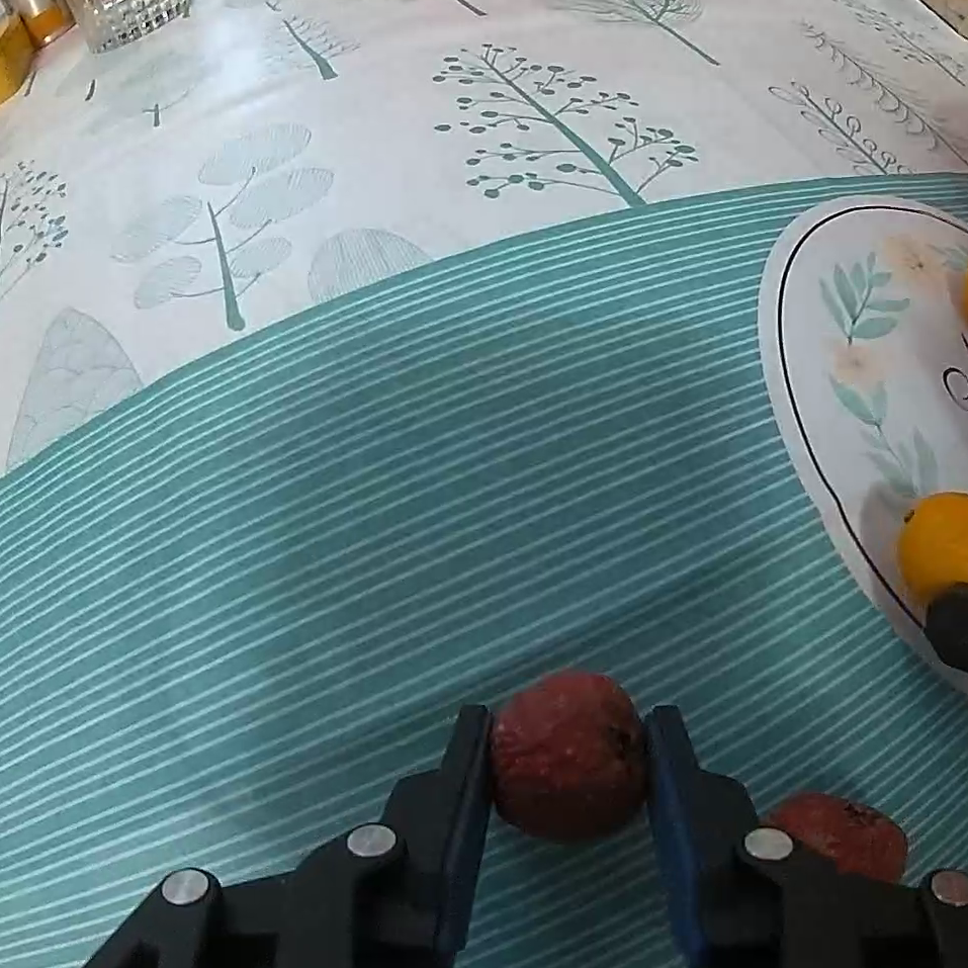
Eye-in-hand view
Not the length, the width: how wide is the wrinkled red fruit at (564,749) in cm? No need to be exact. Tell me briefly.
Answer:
Somewhere near 3 cm.
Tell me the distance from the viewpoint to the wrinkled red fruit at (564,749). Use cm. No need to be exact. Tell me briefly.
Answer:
The camera is 10 cm from the wrinkled red fruit at (564,749).
